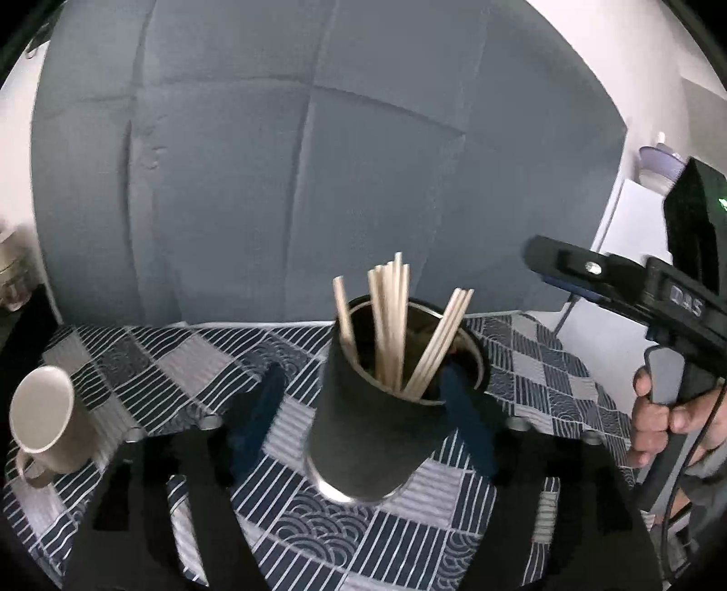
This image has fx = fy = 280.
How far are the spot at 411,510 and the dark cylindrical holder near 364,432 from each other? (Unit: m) 0.143 m
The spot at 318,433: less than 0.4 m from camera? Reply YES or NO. YES
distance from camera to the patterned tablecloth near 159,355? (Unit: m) 0.279 m
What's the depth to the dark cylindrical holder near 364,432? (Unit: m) 0.154 m
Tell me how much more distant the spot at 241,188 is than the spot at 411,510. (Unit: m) 0.059 m
